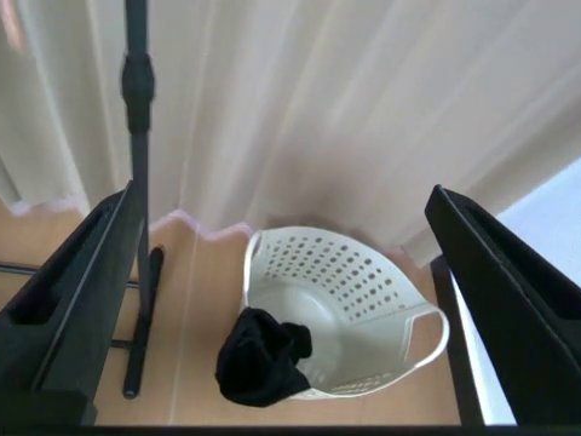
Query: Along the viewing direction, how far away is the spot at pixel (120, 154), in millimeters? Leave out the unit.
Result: 896
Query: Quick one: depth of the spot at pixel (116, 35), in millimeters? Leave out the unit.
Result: 623
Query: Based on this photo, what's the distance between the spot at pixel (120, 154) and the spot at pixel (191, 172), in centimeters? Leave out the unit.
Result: 17.4
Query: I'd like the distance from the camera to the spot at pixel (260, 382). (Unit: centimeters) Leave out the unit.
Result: 78.8
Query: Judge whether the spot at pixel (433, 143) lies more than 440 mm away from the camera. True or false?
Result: True.
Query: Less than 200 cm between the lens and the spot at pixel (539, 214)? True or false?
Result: True.
